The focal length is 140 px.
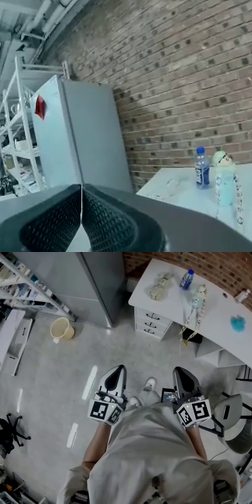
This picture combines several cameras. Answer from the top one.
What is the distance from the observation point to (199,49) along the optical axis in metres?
0.833

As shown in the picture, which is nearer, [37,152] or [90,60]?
[37,152]

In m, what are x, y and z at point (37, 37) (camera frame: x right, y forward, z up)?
(-1.082, 1.370, 1.181)

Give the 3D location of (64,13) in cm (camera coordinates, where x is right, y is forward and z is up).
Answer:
(-60.0, 117.7, 126.4)

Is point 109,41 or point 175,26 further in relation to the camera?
point 109,41

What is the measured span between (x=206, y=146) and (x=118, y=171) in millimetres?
641

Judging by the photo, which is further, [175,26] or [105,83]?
[105,83]

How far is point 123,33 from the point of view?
3.566ft

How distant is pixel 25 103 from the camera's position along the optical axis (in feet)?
3.505

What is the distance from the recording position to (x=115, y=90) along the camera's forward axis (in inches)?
48.97

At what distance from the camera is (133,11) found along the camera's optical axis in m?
0.991

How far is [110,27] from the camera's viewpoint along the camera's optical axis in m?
1.135

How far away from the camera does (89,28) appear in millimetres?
1267

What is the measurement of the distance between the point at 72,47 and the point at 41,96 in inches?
38.16

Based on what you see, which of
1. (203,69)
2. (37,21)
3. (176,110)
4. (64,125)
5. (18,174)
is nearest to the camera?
(64,125)

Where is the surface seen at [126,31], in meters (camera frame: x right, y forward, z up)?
(0.049, 1.065, 0.784)

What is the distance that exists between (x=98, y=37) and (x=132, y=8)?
1.413ft

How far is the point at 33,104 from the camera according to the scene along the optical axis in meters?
0.947

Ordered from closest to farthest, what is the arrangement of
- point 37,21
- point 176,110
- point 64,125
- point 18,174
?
point 64,125 < point 176,110 < point 37,21 < point 18,174

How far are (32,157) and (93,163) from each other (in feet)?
1.941

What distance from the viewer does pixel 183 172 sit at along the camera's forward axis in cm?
94.3

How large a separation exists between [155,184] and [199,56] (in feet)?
2.737

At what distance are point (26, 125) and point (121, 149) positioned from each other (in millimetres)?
843
